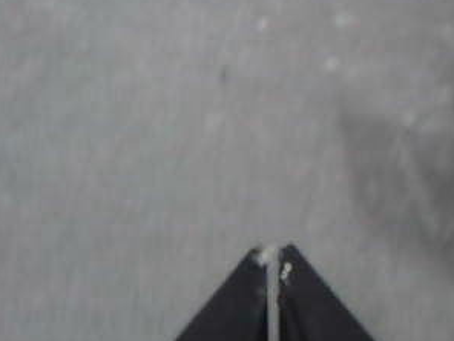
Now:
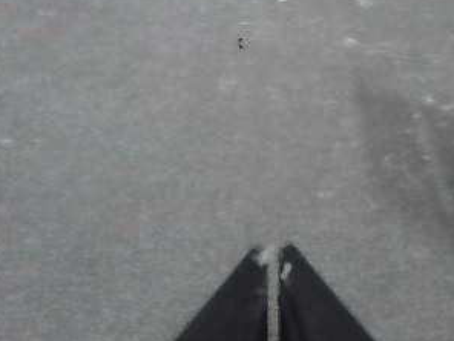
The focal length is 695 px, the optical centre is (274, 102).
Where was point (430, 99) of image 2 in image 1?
[410, 117]
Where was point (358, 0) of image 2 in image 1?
[335, 20]
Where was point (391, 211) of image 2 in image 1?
[378, 238]
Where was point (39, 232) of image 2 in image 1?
[43, 291]
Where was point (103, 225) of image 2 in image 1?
[104, 277]
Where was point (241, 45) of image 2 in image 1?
[226, 77]
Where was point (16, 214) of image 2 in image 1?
[20, 274]
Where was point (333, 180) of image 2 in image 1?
[321, 211]
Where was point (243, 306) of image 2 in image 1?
on the gripper
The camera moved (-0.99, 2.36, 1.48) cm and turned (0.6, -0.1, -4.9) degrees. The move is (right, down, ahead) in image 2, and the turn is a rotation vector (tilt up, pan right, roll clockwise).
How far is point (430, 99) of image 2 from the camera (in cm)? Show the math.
Same point in image 1: (410, 117)
Lens distortion: small
With the camera's turn undone = (410, 117) rotated by (-0.6, 0.1, 4.9) degrees = (409, 136)
Parallax in y = 136 - 99 = 37 px
Pixels from centre = 136 - 102 = 34 px
Depth = (focal length * move down - pixels from centre * move ahead) / parallax = (695 * 2.36 - 34 * 1.48) / 37 = (1640.2 - 50.32) / 37 = 1589.88 / 37 = 43.0 cm
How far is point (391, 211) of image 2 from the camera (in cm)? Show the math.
Same point in image 1: (378, 238)
Lens distortion: small
With the camera's turn undone = (378, 238) rotated by (-0.6, 0.1, 4.9) degrees = (367, 254)
Parallax in y = 254 - 211 = 43 px
Pixels from centre = 254 - 102 = 152 px
Depth = (focal length * move down - pixels from centre * move ahead) / parallax = (695 * 2.36 - 152 * 1.48) / 43 = (1640.2 - 224.96) / 43 = 1415.24 / 43 = 32.9 cm
